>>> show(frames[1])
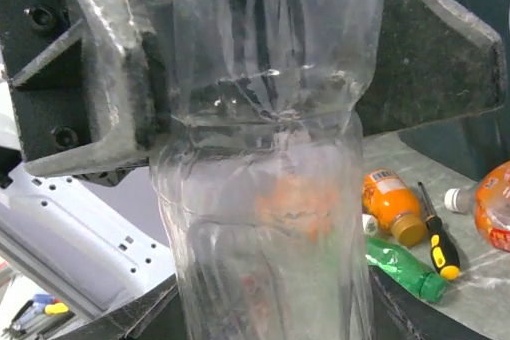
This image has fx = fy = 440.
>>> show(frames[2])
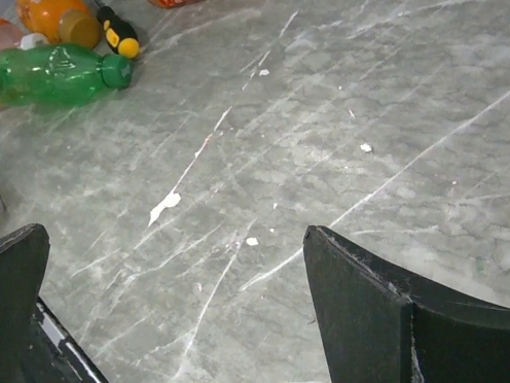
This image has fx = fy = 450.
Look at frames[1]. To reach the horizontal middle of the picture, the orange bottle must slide left.
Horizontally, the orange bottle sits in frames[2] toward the left.
